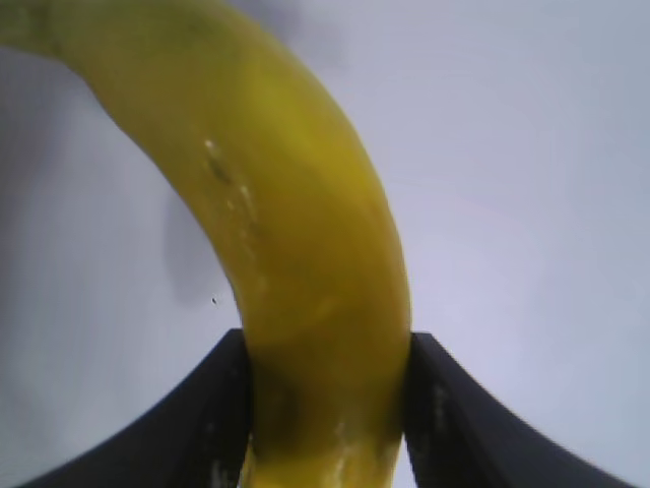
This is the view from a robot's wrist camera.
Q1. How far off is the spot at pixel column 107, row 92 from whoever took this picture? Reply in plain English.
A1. The spot at pixel column 107, row 92 lies at roughly 9.7 centimetres from the camera.

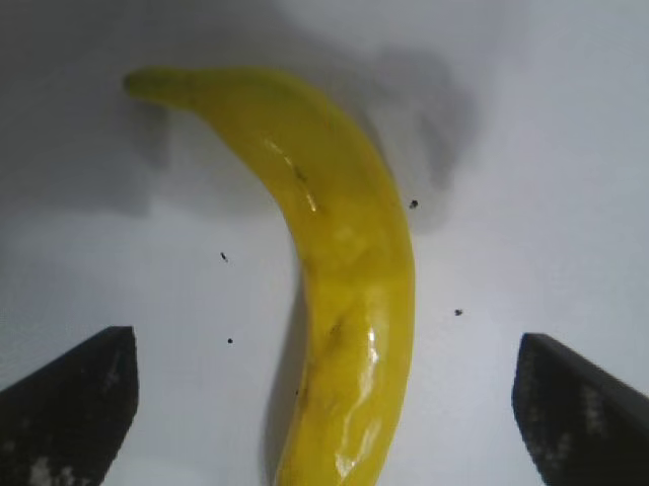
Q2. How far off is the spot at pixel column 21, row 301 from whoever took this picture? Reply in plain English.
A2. The spot at pixel column 21, row 301 lies at roughly 18.9 centimetres from the camera.

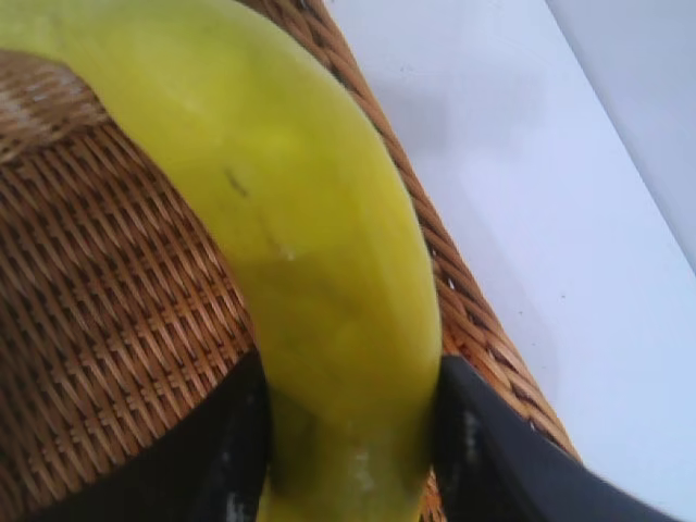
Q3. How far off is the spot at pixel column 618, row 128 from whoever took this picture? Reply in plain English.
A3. The spot at pixel column 618, row 128 lies at roughly 28.1 centimetres from the camera.

